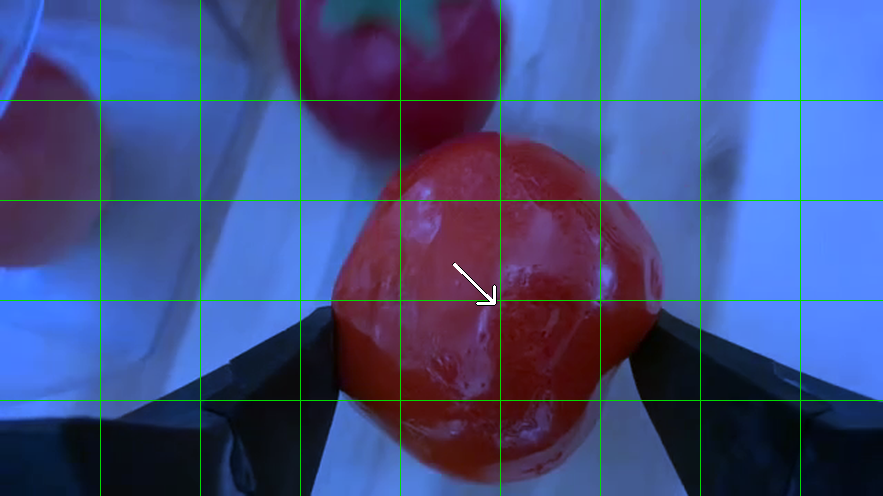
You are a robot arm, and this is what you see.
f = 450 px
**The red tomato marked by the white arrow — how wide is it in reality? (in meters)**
0.06 metres

